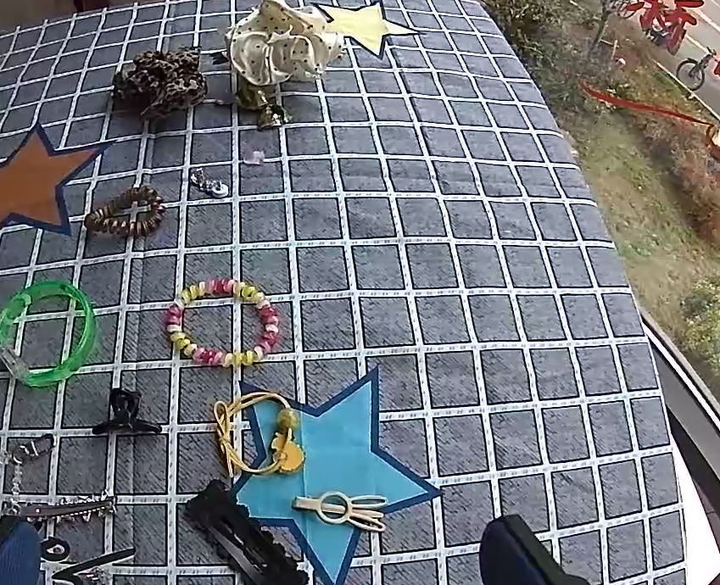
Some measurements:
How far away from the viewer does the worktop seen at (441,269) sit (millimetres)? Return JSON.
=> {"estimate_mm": 379}
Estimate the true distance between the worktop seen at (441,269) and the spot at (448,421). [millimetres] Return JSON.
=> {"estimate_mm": 113}
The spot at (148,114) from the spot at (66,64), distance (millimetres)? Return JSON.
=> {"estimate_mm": 187}
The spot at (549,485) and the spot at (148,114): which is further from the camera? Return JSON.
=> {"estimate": "spot at (148,114)"}
